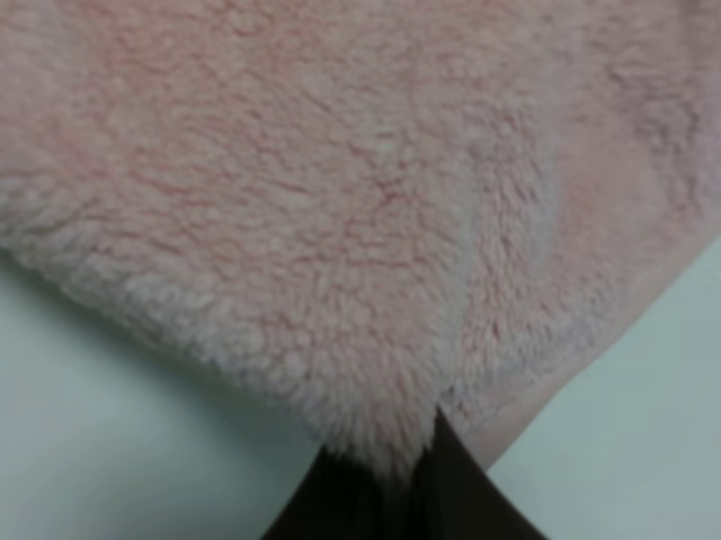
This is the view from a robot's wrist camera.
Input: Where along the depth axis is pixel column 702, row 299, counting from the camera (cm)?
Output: 17.3 centimetres
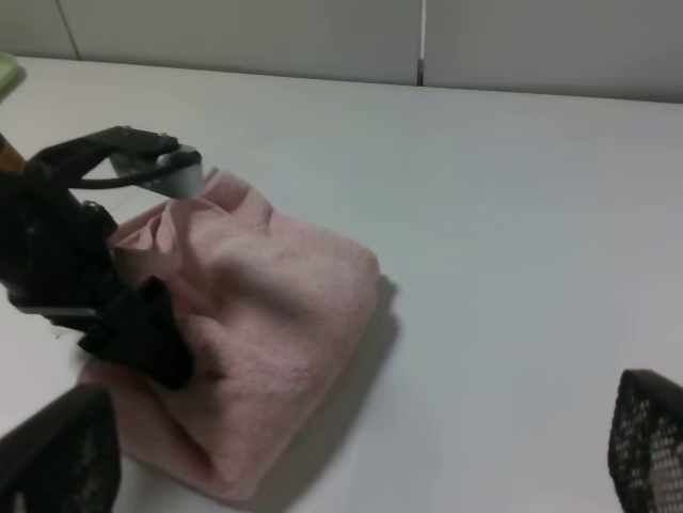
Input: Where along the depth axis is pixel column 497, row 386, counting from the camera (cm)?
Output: 42.8 centimetres
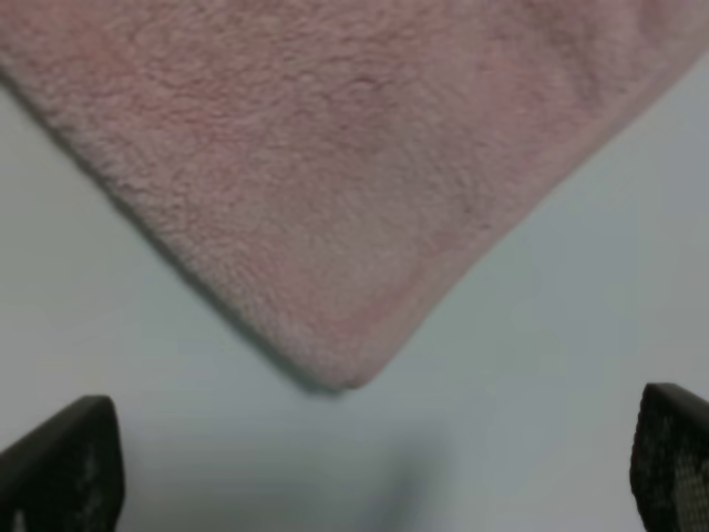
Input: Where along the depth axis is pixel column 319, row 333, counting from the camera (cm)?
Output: 17.5 centimetres
